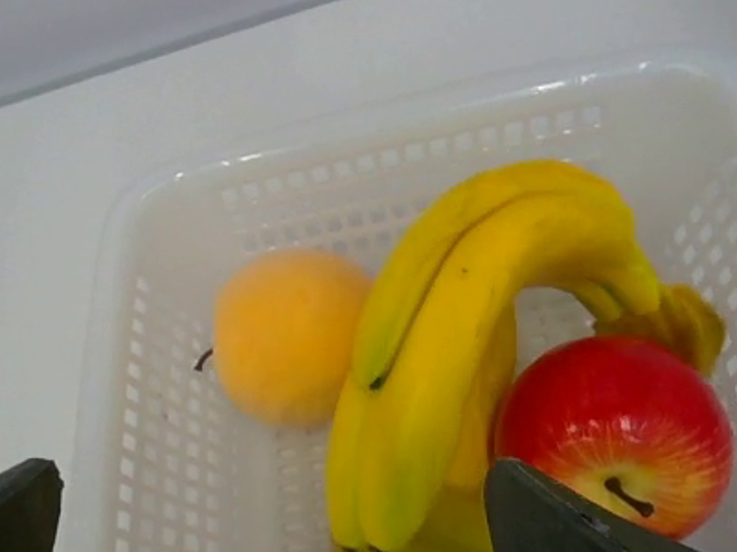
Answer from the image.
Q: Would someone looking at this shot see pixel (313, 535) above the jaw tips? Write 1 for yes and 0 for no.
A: 0
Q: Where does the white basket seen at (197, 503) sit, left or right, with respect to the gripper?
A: left
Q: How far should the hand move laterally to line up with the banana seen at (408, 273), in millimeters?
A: 45 millimeters to the right
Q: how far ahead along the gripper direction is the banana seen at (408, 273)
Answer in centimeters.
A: approx. 10.6 centimeters
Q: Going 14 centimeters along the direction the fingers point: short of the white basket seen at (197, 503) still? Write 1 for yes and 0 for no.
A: 0
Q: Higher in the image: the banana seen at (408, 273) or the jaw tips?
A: the banana seen at (408, 273)
